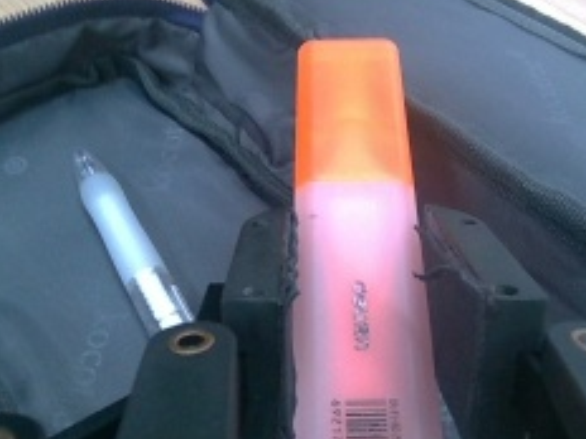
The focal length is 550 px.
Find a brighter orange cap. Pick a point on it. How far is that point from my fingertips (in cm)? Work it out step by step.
Where the fingertips would meet: pixel (355, 253), depth ≈ 11.2 cm
Brighter orange cap: pixel (352, 140), depth ≈ 9.4 cm
Ahead = object depth - fingertip depth = 9.4 - 11.2 = -1.8 cm
Right of the fingertips ≈ -0.2 cm
Down from the fingertips ≈ -2.0 cm
Total distance = √(ahead² + right² + down²) = √((-1.8)² + (-0.2)² + (-2.0)²) = 2.7 cm
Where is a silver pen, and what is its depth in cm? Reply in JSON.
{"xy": [140, 266], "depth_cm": 14.6}
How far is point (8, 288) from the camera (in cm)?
14.7
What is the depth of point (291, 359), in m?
0.077
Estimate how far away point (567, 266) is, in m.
0.121
